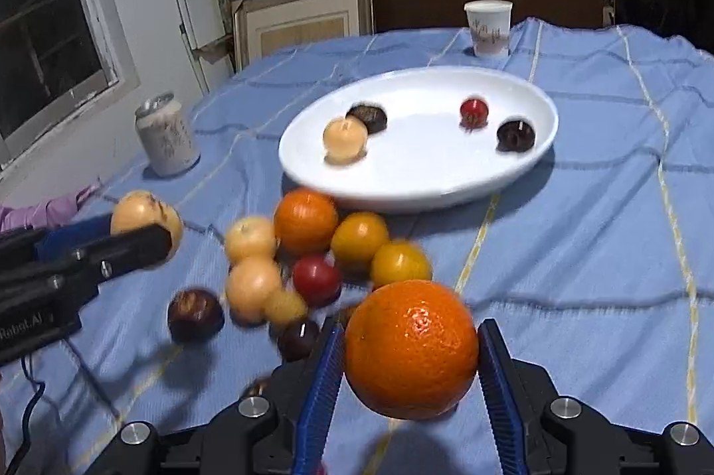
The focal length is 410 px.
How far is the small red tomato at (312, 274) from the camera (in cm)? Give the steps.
Actual span ≈ 3.3 cm
Edges: (300, 259), (333, 300)
Span in the image = √((333 - 300)² + (300 - 259)²) = 53 px
Depth = focal length × actual span / span in the image = 410 × 3.3 / 53 = 25.5 cm
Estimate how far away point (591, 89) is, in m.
0.464
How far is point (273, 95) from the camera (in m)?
0.577
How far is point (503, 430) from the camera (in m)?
0.081
